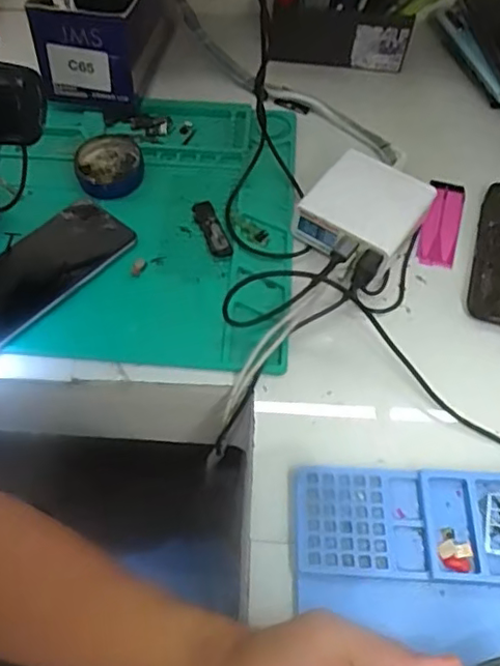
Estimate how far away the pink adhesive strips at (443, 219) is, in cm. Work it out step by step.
Edges: (448, 183), (433, 265)
Real span: about 7.4 cm
Apparent span = sqrt((448 - 433)^2 + (265 - 183)^2) = 83 px
Focal length: about 620 px
Distance = focal length * real span / apparent span = 620 * 7.4 / 83 = 55.3 cm
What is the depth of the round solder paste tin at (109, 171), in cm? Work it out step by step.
Edges: (73, 167), (144, 167)
Real span: about 6.6 cm
Apparent span = 144 - 73 = 71 px
Distance = focal length * real span / apparent span = 620 * 6.6 / 71 = 57.6 cm
